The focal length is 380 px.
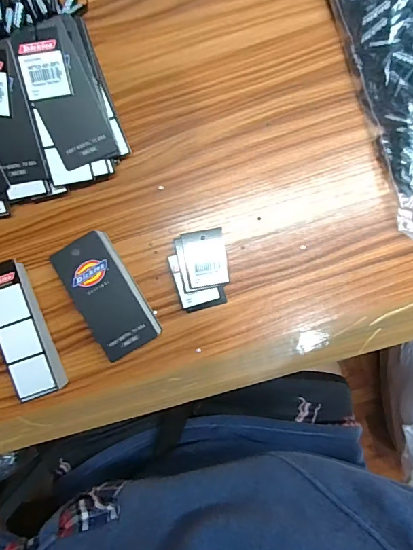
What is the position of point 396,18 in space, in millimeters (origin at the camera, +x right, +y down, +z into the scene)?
(149, -201, 300)

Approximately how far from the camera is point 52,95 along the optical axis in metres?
0.316

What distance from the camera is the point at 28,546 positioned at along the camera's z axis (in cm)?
24.3

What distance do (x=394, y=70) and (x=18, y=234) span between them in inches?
14.15

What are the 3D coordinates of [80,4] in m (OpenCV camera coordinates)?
(-0.115, -0.246, 0.348)

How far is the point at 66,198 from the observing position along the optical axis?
355 mm

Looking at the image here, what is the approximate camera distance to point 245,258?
0.352m

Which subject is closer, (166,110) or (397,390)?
(166,110)

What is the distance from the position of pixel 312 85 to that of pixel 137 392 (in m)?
0.323

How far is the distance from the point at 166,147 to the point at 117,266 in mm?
120

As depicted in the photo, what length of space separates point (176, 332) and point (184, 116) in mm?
199

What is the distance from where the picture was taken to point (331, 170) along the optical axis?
13.57 inches

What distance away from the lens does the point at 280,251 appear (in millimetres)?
350

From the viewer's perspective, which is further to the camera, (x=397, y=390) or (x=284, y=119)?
(x=397, y=390)

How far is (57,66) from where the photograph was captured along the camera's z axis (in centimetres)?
31.0

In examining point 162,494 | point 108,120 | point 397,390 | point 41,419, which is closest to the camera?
point 162,494

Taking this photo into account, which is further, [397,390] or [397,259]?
[397,390]

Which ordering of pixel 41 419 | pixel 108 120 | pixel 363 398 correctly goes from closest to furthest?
pixel 108 120 < pixel 41 419 < pixel 363 398

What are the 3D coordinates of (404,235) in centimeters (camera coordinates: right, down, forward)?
(17.6, -3.5, 34.0)

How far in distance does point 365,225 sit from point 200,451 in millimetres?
279

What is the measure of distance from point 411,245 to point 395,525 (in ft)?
0.747

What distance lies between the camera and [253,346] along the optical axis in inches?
13.94

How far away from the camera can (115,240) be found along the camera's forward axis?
0.357 m
